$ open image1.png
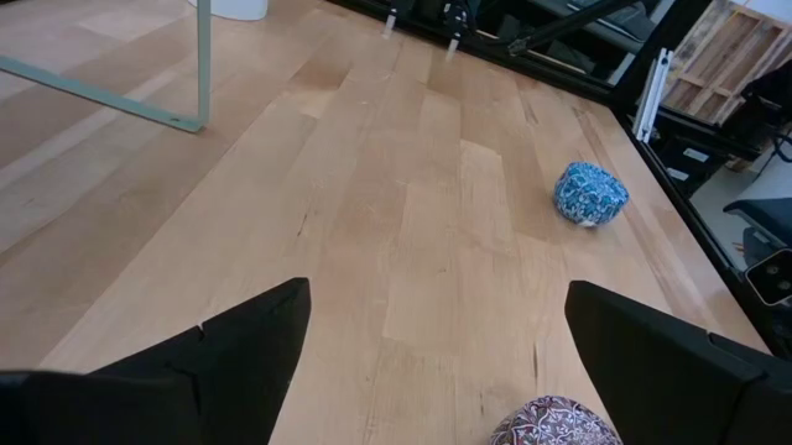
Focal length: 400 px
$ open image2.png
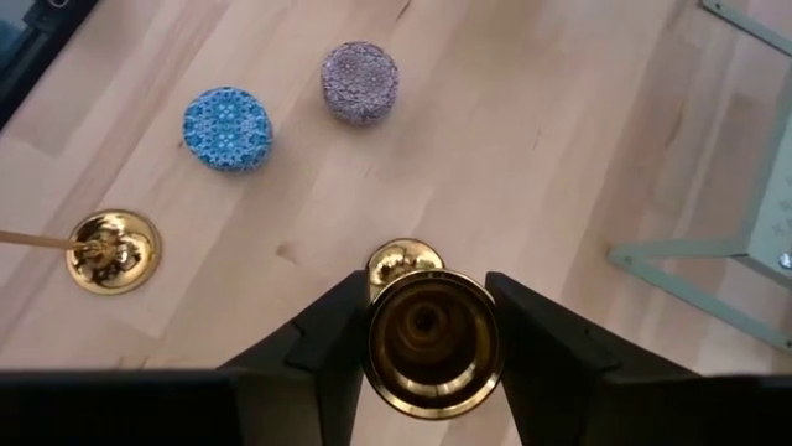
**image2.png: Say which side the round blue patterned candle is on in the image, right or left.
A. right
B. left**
B.

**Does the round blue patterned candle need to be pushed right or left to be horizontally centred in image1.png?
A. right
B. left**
B.

